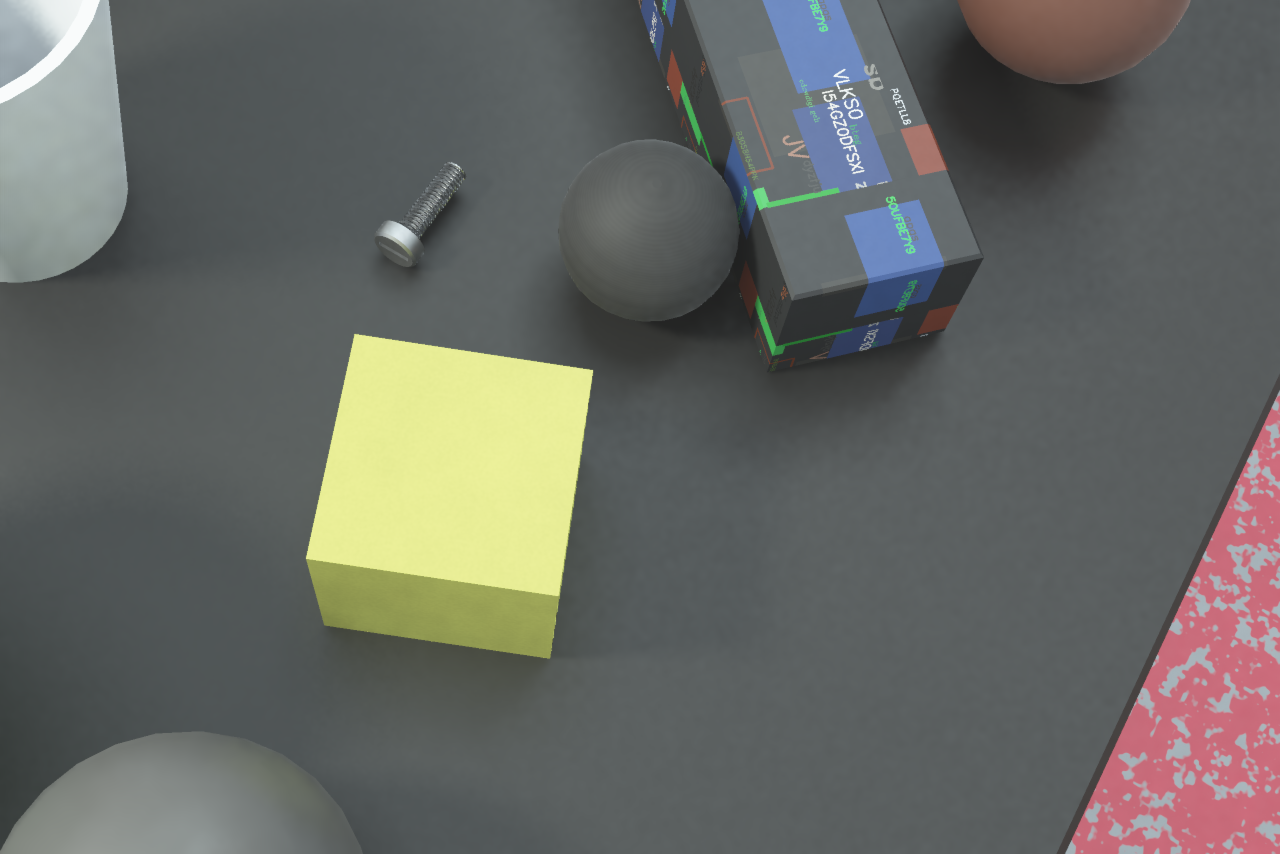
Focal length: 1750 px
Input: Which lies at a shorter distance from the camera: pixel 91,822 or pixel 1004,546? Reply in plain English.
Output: In the comparison between pixel 91,822 and pixel 1004,546, the closer to the camera is pixel 91,822.
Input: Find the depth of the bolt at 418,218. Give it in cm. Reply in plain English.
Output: Seen from the camera, the bolt at 418,218 lies at a depth of 39.6 centimetres.
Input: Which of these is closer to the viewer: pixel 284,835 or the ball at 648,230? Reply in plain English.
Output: The nearer to the camera, of pixel 284,835 and the ball at 648,230, is pixel 284,835.
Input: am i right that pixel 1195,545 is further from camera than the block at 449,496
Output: yes
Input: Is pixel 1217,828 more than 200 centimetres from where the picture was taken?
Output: no
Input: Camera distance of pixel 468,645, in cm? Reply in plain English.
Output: Along the camera's viewing axis, pixel 468,645 is 36.5 centimetres out.
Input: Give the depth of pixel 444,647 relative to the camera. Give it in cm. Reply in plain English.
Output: The depth of pixel 444,647 is 36.6 centimetres.
